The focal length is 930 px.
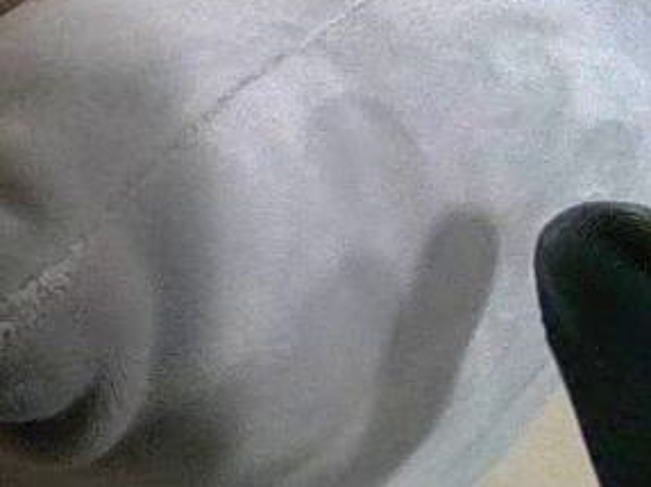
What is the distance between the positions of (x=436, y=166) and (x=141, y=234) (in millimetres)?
49

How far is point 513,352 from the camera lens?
0.146m

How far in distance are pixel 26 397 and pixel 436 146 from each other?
2.46 inches

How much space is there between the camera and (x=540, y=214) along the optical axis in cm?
14.1

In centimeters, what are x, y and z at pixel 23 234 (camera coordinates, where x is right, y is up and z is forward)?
(-2.7, 0.1, 8.1)

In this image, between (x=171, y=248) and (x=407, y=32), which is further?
(x=407, y=32)

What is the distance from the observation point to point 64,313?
0.080 meters

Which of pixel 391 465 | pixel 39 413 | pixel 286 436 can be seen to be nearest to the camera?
pixel 39 413

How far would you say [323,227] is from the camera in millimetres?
100

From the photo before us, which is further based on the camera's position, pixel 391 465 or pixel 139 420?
pixel 391 465

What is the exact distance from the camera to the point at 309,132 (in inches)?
3.93

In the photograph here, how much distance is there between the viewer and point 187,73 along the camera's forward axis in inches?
3.56

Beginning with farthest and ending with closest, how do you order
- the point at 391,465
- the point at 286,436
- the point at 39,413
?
the point at 391,465 > the point at 286,436 > the point at 39,413

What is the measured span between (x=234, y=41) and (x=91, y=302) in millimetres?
34

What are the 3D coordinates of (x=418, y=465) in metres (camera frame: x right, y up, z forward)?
(0.013, -0.032, 0.142)

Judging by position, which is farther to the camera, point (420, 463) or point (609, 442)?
point (420, 463)

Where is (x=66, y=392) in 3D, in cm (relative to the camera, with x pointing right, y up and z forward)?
(-2.3, -1.4, 8.3)

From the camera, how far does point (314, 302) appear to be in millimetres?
99

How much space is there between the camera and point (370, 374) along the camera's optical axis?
116 millimetres

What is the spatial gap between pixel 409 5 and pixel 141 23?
45 mm

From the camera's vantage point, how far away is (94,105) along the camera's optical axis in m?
0.088

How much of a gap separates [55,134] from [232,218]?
1.9 cm
